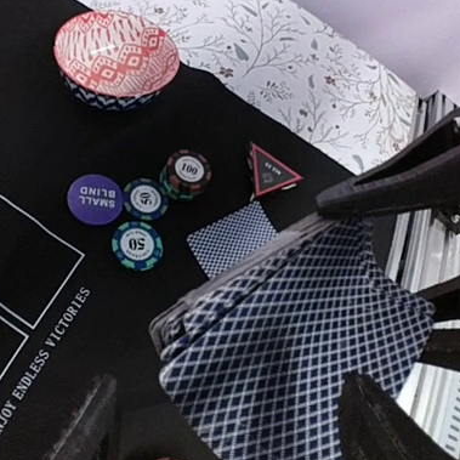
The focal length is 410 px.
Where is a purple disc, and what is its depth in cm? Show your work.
Location: (94, 198)
Edges: (67, 200), (123, 200)
Span in the image = 123 − 67 = 56 px
Actual span ≈ 4.7 cm
Distance = focal length × actual span ÷ span in the image = 410 × 4.7 ÷ 56 = 34.4 cm
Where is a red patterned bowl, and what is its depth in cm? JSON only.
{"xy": [115, 57], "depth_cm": 40.0}
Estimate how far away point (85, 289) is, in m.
0.289
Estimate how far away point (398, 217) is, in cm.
45.8
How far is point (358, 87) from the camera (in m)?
0.574
